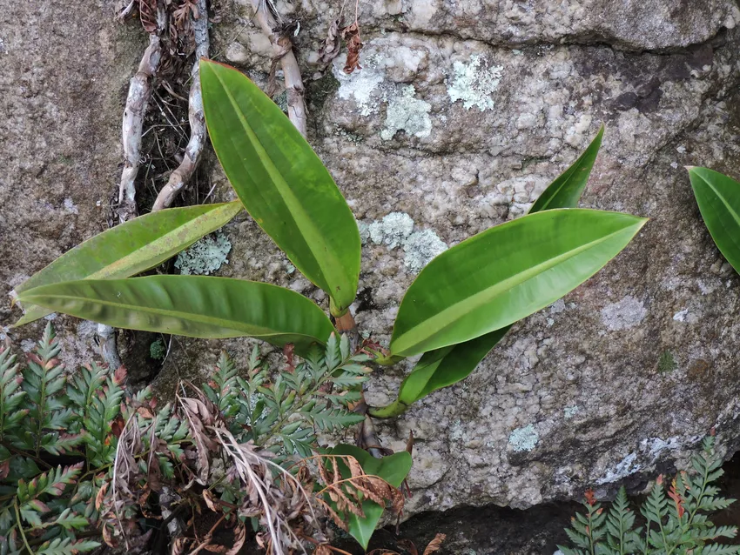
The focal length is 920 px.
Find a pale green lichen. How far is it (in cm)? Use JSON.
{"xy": [403, 238], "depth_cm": 48.3}
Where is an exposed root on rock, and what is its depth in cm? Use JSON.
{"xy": [137, 123], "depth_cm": 46.7}
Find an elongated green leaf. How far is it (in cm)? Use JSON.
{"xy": [192, 307], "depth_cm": 40.0}
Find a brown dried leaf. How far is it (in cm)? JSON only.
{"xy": [352, 47], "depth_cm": 45.5}
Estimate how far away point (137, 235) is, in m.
0.432
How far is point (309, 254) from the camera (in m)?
0.426
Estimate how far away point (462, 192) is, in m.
0.485
